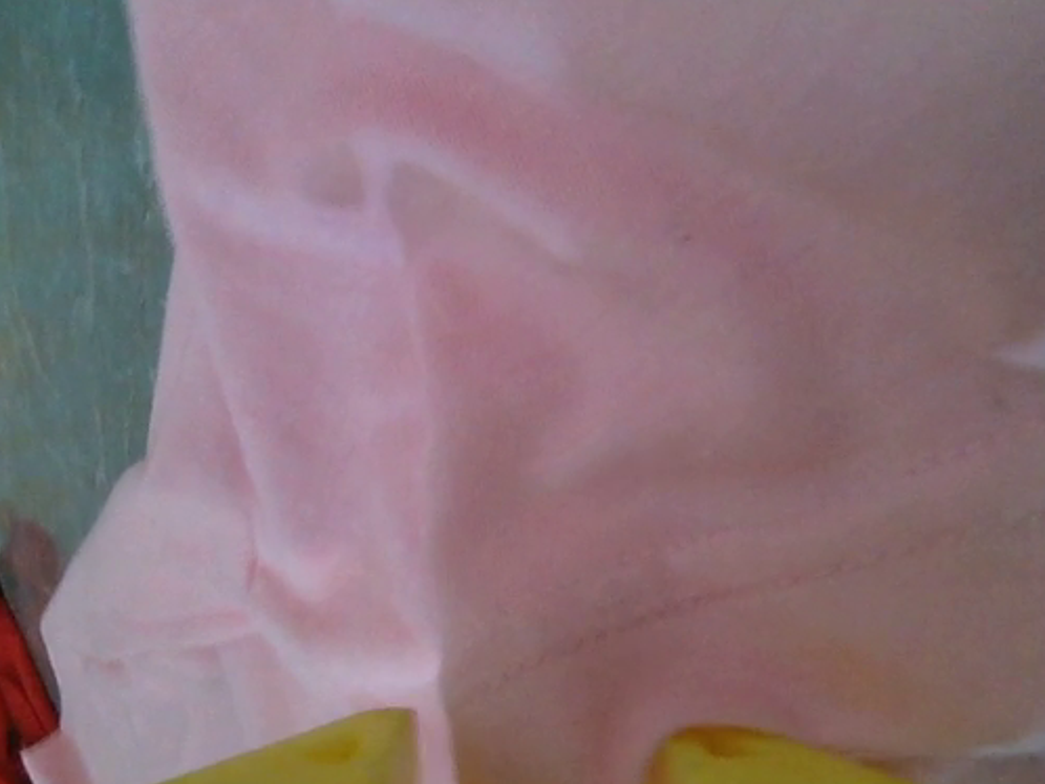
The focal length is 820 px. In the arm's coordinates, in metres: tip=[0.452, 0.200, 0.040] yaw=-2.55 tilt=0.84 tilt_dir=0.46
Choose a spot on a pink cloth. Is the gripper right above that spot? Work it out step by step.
Pink cloth: pixel (678, 332)
Spot straight below the gripper: (579, 712)
Gap right in the picture ≈ 0.003 m
Gap up in the picture ≈ 0.045 m
Picture right, in the arm's axes = (cos(yaw), sin(yaw)) = (cos(-2.55), sin(-2.55)) = (-0.830, -0.558)
Picture up, in the arm's axes = (-sin(yaw), cos(yaw)) = (0.558, -0.830)
Move = gap right × picture right + gap up × picture up = 0.003 × (-0.830, -0.558) + 0.045 × (0.558, -0.830) = (0.023, -0.039) m
Goal = tip + move = (0.452, 0.200) + (0.023, -0.039) = (0.475, 0.161) m
Length of the move = √(0.023² + (-0.039)²) = 0.045 m
Lined up (within 0.02 m)? 0.045 ≥ 0.02, so no
